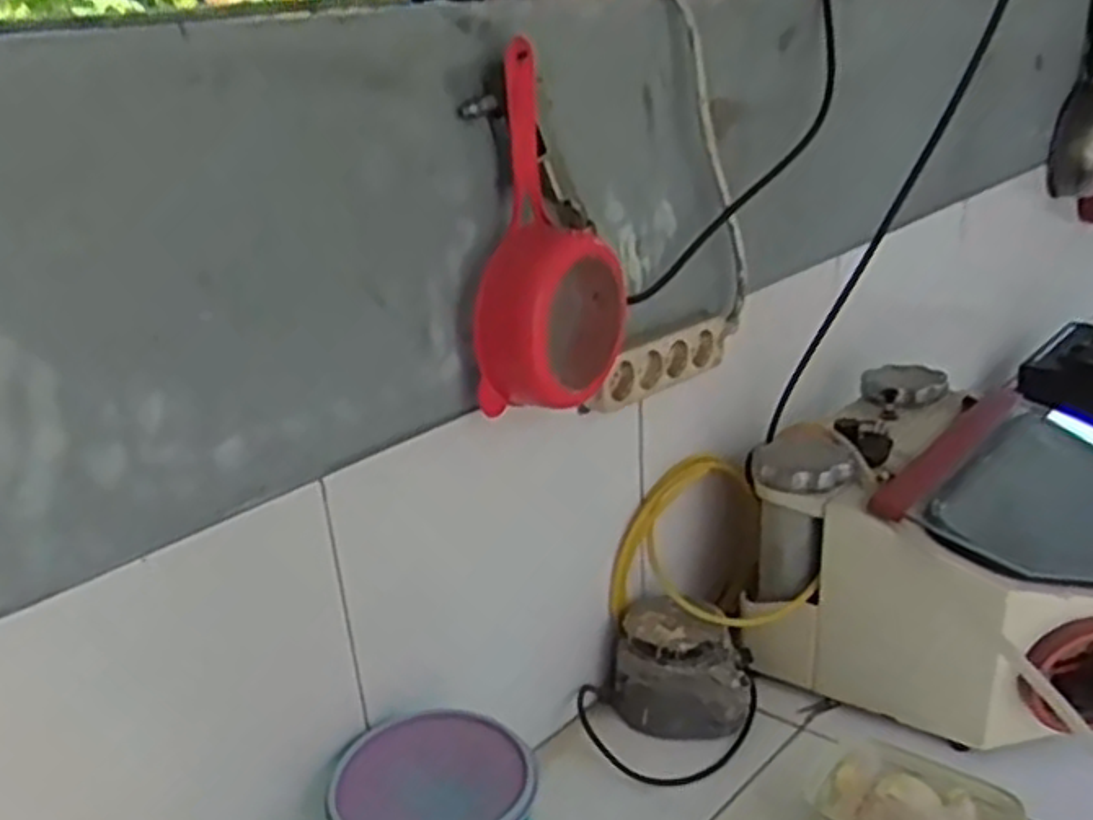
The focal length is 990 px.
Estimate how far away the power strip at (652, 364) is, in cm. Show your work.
Endpoints: (591, 400), (731, 334)
Actual size ≈ 15.7 cm
Apparent size = √((731 - 591)² + (400 - 334)²) = 155 px
Distance from the camera = focal length × actual size / apparent size = 990 × 15.7 / 155 = 100.3 cm
